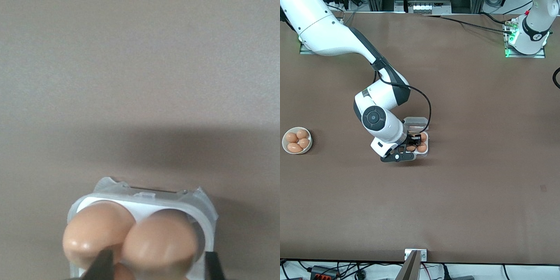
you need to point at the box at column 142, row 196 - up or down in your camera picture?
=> up
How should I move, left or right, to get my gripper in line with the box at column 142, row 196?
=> left
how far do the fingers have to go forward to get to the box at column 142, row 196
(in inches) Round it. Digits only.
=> 1
